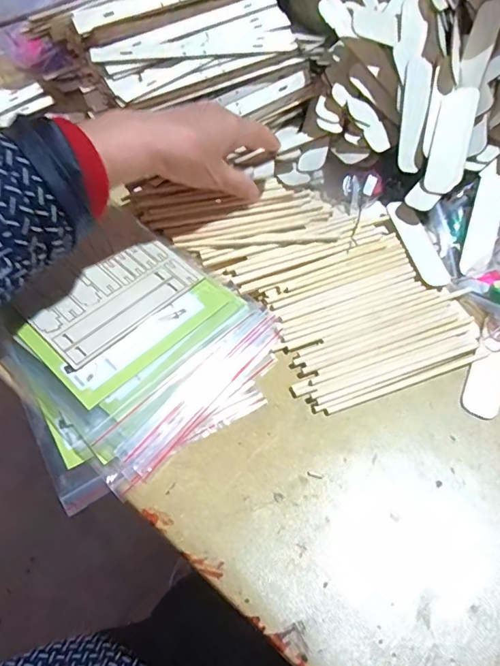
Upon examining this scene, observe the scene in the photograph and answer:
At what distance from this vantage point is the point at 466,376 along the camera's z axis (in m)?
0.386

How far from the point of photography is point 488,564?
1.005ft

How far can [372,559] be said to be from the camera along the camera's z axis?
30.9cm

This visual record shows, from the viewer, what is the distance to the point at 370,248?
0.443 m

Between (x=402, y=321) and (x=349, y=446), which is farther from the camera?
(x=402, y=321)

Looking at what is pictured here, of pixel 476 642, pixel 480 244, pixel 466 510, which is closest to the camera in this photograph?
pixel 476 642

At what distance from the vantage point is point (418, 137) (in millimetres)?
466

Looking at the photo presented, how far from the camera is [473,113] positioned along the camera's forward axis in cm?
46.1

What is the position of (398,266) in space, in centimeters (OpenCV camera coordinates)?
(13.6, -6.1, 43.7)

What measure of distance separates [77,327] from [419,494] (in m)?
0.280

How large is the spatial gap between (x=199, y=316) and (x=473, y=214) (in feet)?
0.921

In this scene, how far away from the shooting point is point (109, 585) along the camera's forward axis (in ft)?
2.940

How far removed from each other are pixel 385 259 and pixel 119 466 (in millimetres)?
290

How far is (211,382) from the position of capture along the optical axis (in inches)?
14.13

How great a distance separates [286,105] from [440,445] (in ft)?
1.234

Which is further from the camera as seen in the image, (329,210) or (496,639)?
(329,210)

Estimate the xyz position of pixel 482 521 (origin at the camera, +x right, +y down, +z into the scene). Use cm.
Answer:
(15.8, 12.8, 32.3)

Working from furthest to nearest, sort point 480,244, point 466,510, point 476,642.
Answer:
point 480,244 → point 466,510 → point 476,642

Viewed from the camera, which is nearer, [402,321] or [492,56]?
[402,321]

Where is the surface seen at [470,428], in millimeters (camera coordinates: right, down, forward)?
(167, 73, 362)

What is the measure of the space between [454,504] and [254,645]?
0.260 metres

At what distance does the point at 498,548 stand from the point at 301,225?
30.1 centimetres

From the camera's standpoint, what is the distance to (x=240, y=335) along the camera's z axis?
1.237ft
